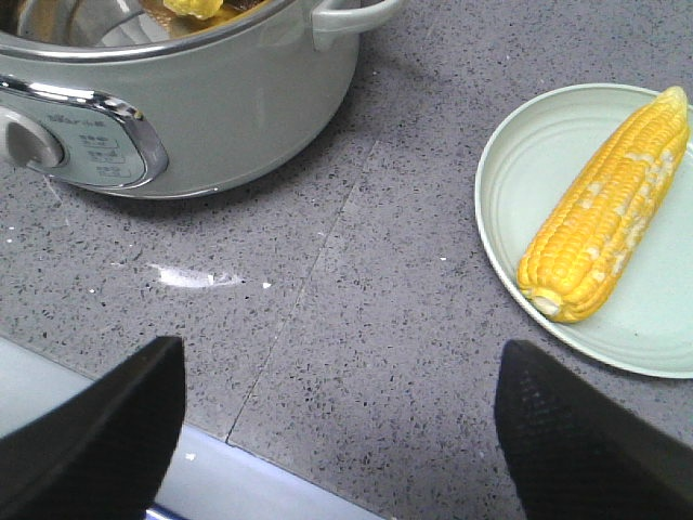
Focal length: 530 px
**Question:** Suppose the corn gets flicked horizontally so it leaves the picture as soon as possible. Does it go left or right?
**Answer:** Right.

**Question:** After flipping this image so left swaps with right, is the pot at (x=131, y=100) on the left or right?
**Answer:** Right.

